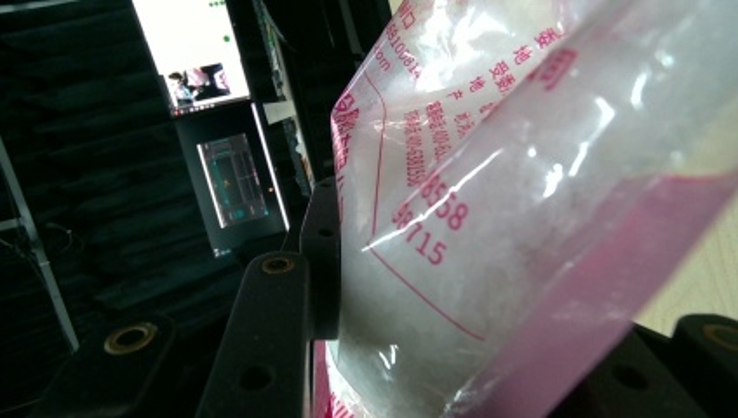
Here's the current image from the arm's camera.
[INFO] point 119,33 observed depth: 2.39 metres
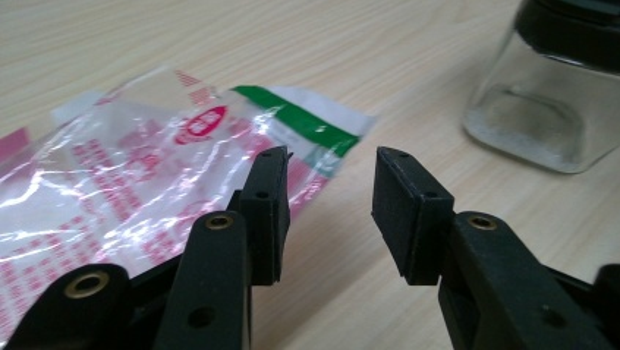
[INFO] point 475,195 observed depth: 0.17 metres
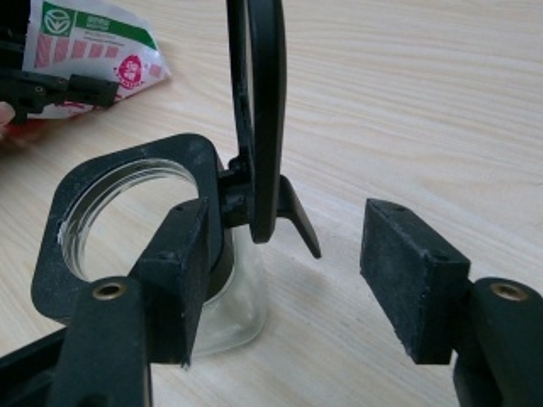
[INFO] the jar at 236,312 observed depth: 0.19 metres
